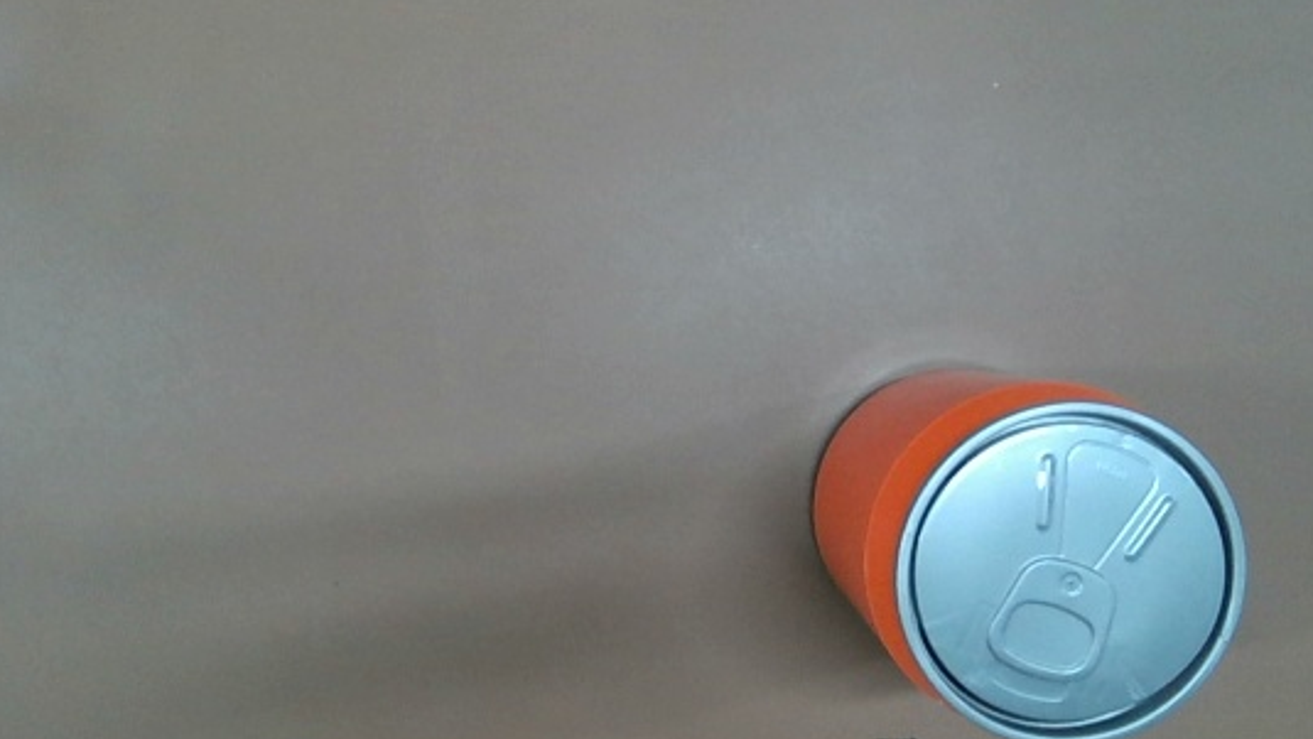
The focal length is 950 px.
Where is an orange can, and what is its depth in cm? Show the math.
Pixel: (1031, 541)
Endpoints: (937, 695), (1117, 396)
Size in the image = √((1117 − 937)² + (695 − 396)²) = 349 px
True size ≈ 16.4 cm
Distance = focal length × true size ÷ size in the image = 950 × 16.4 ÷ 349 = 44.6 cm
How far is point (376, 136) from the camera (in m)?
0.642
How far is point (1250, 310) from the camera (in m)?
0.638
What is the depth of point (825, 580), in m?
0.657
